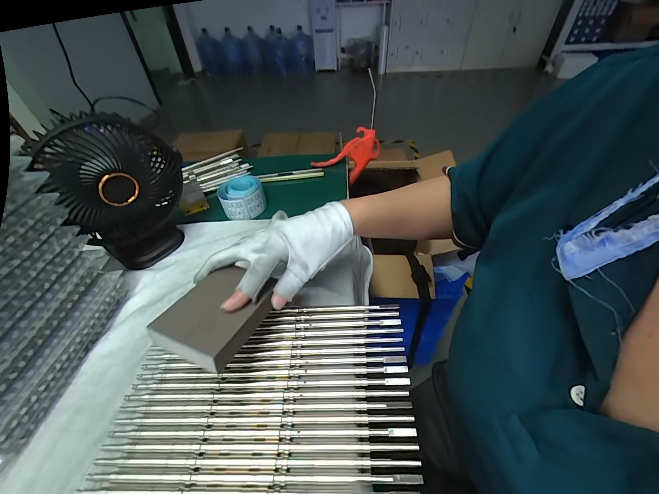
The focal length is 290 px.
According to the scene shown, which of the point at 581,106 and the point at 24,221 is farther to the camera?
the point at 24,221

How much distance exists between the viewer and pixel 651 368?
0.145 metres

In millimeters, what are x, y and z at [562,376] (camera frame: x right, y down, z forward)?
(142, 79, 176)

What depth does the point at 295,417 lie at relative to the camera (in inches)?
9.82

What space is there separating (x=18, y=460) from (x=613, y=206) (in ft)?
1.558

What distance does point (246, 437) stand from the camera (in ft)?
0.791

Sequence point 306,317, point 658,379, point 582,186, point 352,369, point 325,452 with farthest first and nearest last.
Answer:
1. point 306,317
2. point 352,369
3. point 325,452
4. point 582,186
5. point 658,379

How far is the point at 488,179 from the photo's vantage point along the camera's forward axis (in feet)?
0.936

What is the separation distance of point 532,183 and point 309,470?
27.8 centimetres

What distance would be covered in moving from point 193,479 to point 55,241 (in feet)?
0.806

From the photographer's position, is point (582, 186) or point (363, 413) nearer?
point (582, 186)

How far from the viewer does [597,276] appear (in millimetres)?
153

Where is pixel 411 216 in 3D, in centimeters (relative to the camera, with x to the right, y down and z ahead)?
(9.7, -3.6, 34.1)

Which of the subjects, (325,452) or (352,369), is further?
(352,369)

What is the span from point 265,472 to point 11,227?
286 millimetres

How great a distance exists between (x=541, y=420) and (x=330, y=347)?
0.567 feet

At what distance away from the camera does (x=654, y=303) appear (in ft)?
0.487

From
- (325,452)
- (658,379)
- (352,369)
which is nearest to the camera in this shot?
(658,379)

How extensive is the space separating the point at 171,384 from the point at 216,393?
0.048 m

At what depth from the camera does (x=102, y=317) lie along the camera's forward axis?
336mm

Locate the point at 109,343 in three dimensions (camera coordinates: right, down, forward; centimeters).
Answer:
(-24.1, 10.6, 31.8)

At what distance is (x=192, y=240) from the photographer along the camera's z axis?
428 mm

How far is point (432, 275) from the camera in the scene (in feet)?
2.106
